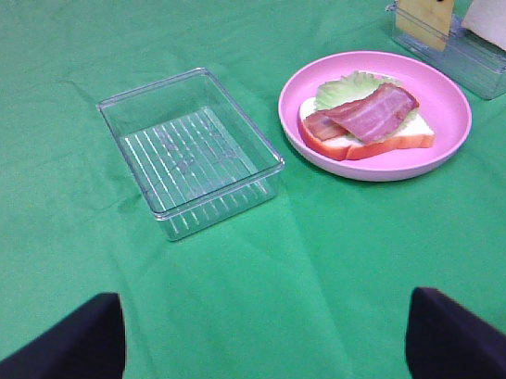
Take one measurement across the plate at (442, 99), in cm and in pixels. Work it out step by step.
Physical span ≈ 20.7 cm
Opposite edges: (279, 116), (471, 116)
Span in pixels = 471 − 279 = 192 px
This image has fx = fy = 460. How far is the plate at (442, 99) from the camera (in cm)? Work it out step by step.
Depth = focal length × physical span / span in pixels = 460 × 20.7 / 192 = 49.6 cm
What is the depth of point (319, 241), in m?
0.433
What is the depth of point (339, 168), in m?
0.466
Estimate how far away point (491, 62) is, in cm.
60.8
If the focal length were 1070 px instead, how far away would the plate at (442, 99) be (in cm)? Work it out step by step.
Depth = focal length × physical span / span in pixels = 1070 × 20.7 / 192 = 115.4 cm
